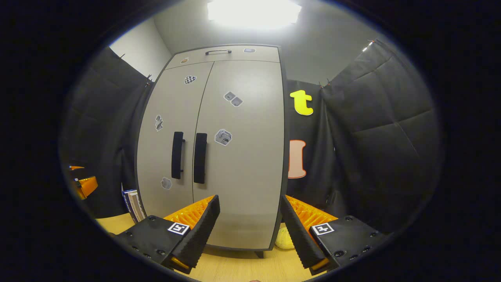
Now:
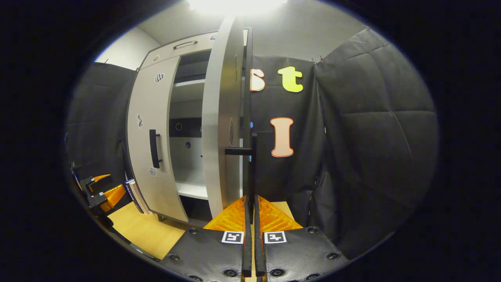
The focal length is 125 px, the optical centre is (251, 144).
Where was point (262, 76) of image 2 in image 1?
hidden
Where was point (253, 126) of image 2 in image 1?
hidden
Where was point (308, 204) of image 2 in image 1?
hidden
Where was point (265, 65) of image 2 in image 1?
hidden
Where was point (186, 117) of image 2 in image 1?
hidden
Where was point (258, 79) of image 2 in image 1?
hidden
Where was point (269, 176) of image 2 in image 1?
hidden
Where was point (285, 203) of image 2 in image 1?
hidden
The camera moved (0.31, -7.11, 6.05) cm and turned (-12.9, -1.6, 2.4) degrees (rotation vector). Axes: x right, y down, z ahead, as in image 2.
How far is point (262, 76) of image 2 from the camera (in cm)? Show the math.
Match in image 1: hidden, so can't triangulate
Depth by eye ≈ 86.0 cm
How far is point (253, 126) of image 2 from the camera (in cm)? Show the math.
Match in image 1: hidden, so can't triangulate
Depth by eye ≈ 88.5 cm
